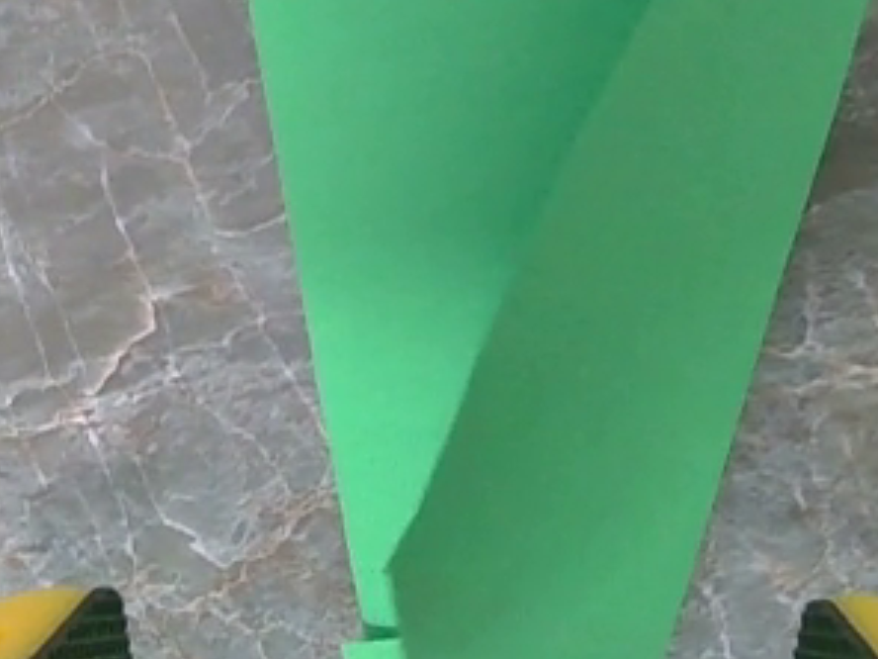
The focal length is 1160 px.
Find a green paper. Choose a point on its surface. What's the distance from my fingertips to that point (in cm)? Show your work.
Where the fingertips would meet: at (461, 643), depth ≈ 9.3 cm
Green paper: at (559, 10), depth ≈ 13.0 cm
Forward = object depth - fingertip depth = 13.0 - 9.3 = 3.7 cm
Right of the fingertips ≈ 1.1 cm
Down from the fingertips ≈ -5.7 cm
Distance = √(forward² + right² + down²) = √(3.7² + 1.1² + (-5.7)²) = 6.9 cm
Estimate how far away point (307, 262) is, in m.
0.14
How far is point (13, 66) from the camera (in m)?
0.18
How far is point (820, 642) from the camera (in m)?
0.09
